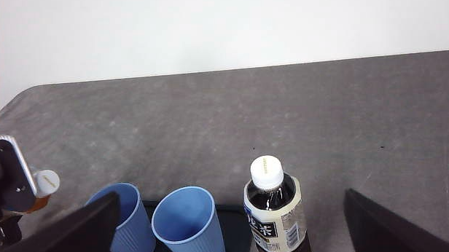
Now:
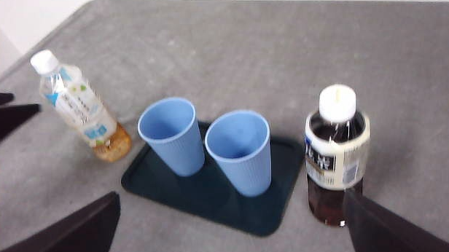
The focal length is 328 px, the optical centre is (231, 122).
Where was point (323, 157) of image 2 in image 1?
[264, 225]
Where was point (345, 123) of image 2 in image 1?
[276, 189]
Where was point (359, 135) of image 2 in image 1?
[292, 199]
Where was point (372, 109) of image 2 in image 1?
[309, 163]
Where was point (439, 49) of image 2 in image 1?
[355, 101]
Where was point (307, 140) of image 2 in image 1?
[248, 210]
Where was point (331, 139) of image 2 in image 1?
[268, 206]
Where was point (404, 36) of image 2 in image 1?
[324, 93]
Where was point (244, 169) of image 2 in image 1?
[194, 248]
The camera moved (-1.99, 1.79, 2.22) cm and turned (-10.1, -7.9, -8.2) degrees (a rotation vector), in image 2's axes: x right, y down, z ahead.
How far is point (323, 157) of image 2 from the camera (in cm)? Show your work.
Match in image 1: (264, 225)
Lens distortion: small
With the camera's turn undone = (264, 225) rotated by (10.1, 7.9, 8.2) degrees = (297, 172)
Disparity in x = 297 - 323 = -26 px
Pixels from centre = 297 - 231 = 66 px
Depth = (focal length * move right - pixels from centre * move ahead) / disparity = (328 * (-1.99) - 66 * 2.22) / (-26) = (-652.72 - 146.52) / (-26) = -799.24 / (-26) = 30.7 cm
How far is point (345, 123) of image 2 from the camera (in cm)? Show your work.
Match in image 1: (276, 189)
Lens distortion: small
With the camera's turn undone = (276, 189) rotated by (10.1, 7.9, 8.2) degrees = (316, 140)
Disparity in x = 316 - 345 = -29 px
Pixels from centre = 316 - 231 = 85 px
Depth = (focal length * move right - pixels from centre * move ahead) / disparity = (328 * (-1.99) - 85 * 2.22) / (-29) = (-652.72 - 188.7) / (-29) = -841.42 / (-29) = 29.0 cm
